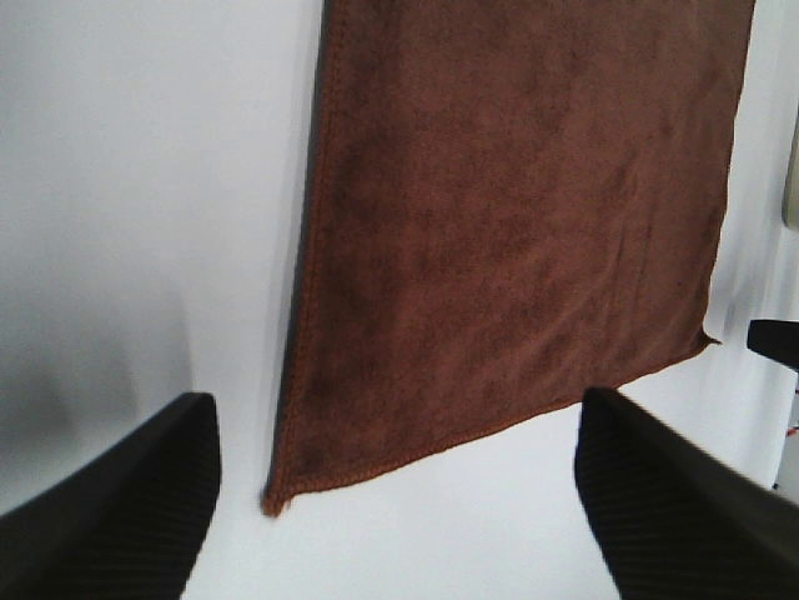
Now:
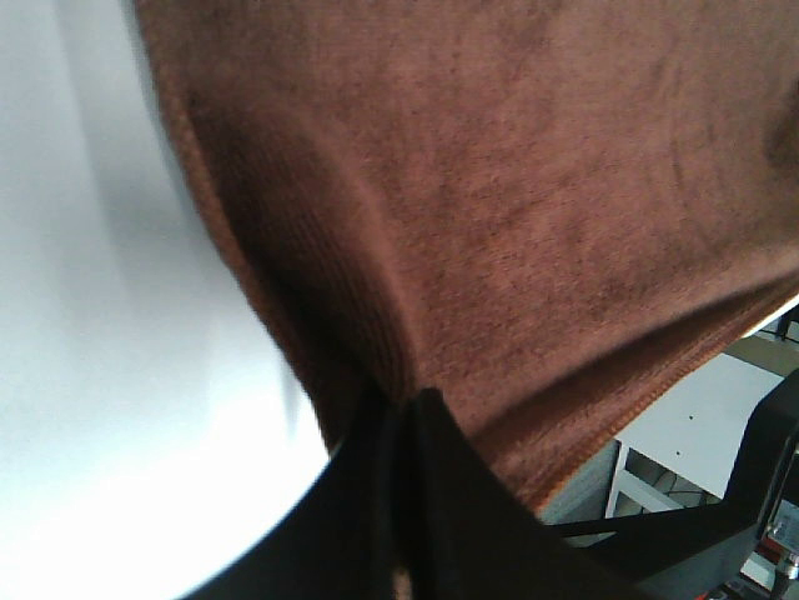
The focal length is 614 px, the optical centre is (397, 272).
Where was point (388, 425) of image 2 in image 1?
on the gripper
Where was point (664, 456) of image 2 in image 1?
out of view
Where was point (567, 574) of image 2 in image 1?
on the gripper
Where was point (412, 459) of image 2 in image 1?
on the gripper
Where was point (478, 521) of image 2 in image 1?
on the gripper
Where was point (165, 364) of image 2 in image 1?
out of view
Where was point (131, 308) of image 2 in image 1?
out of view
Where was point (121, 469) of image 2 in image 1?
out of view
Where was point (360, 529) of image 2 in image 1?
on the gripper
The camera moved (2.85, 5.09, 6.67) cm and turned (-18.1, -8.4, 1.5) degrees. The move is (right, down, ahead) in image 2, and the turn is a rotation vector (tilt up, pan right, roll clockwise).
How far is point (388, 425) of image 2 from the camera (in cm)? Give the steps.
Match in image 1: it moves with the camera, so can't triangulate
Estimated depth ≈ 10.0 cm
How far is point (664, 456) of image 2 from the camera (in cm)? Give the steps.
Match in image 1: out of view, so can't triangulate
Estimated depth ≈ 218.7 cm
